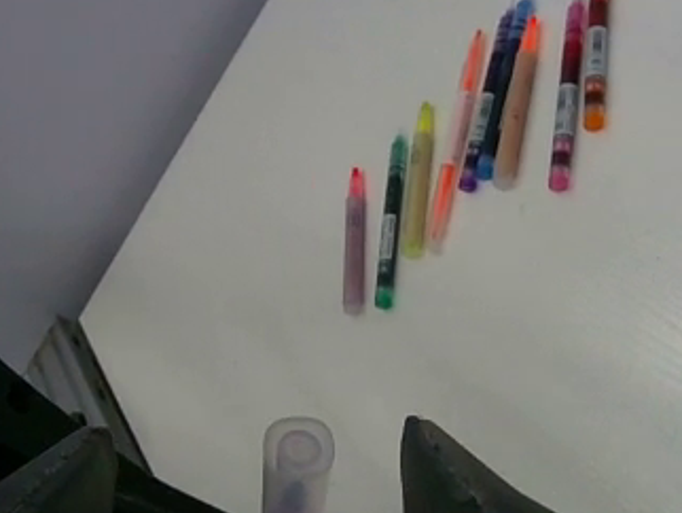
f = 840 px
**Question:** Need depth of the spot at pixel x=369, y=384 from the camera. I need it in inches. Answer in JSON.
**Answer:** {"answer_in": 18.4}

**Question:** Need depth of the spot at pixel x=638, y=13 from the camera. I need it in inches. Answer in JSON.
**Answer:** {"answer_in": 17.4}

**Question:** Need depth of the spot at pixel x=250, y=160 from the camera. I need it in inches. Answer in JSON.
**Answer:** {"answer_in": 26.2}

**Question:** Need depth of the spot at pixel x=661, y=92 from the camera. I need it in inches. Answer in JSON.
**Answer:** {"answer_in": 16.2}

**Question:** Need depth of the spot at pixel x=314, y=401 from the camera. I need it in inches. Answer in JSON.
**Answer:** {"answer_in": 19.5}

